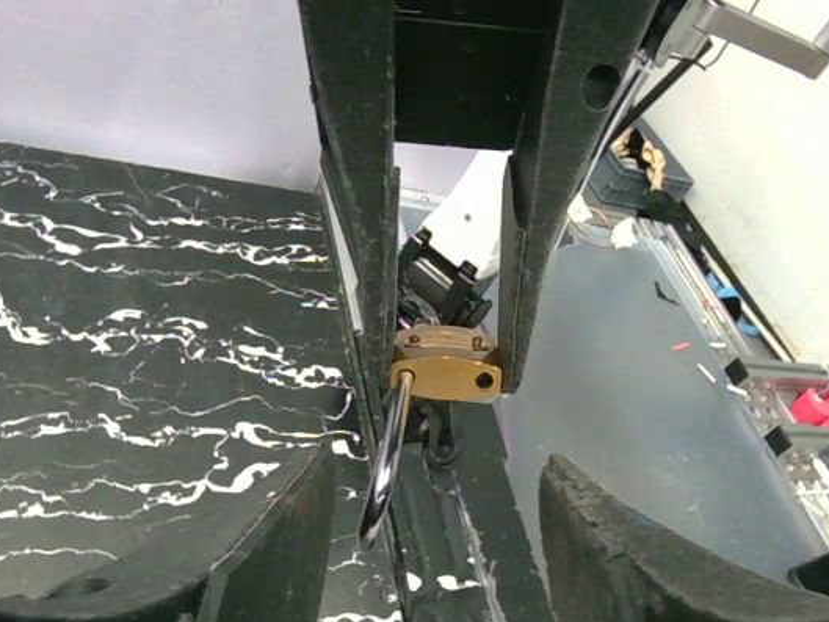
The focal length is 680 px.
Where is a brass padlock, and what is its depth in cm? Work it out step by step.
Location: (447, 356)
Endpoints: (392, 363), (499, 363)
Size in pixels = 499 - 392 = 107 px
Actual size ≈ 2.8 cm
Distance from the camera = focal length × actual size / size in pixels = 680 × 2.8 / 107 = 17.8 cm
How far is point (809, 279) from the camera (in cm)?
238.2
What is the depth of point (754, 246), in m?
2.59
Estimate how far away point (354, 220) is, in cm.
16.3
